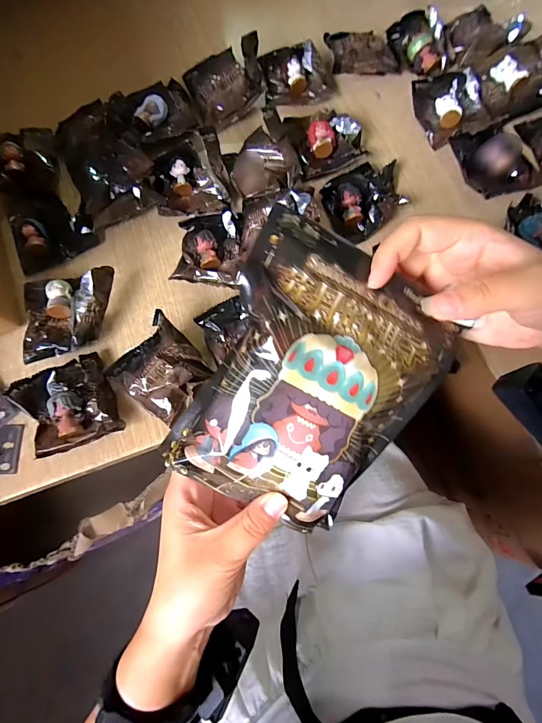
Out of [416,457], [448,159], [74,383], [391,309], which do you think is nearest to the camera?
[391,309]

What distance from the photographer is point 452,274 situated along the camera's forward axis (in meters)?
0.21

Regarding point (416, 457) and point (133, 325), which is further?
point (416, 457)

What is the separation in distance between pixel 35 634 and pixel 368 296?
5.876ft

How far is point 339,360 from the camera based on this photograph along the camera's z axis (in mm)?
186

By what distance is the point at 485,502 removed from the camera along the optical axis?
2.231ft

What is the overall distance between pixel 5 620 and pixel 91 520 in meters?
1.30

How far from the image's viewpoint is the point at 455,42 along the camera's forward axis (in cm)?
45.6

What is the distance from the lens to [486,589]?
40.5cm

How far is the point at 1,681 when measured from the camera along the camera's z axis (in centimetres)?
124.1

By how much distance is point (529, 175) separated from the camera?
0.41 metres

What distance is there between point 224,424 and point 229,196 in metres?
0.30

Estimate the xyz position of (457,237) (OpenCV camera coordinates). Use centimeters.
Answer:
(9.9, -6.6, 19.1)

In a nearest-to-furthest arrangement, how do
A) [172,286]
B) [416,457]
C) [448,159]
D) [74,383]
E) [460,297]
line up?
[460,297], [74,383], [172,286], [448,159], [416,457]

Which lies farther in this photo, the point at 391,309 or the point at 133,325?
the point at 133,325

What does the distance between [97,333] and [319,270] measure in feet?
0.83

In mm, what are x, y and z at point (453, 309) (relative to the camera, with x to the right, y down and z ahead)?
(90, -25, 177)

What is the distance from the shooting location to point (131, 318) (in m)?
0.37

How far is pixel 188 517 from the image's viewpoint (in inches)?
8.48

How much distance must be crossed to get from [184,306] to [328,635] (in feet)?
1.18

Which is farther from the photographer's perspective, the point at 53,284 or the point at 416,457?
the point at 416,457

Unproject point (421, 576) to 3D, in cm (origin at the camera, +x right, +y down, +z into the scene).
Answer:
(15.6, 22.3, 37.3)

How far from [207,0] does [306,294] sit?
583 mm
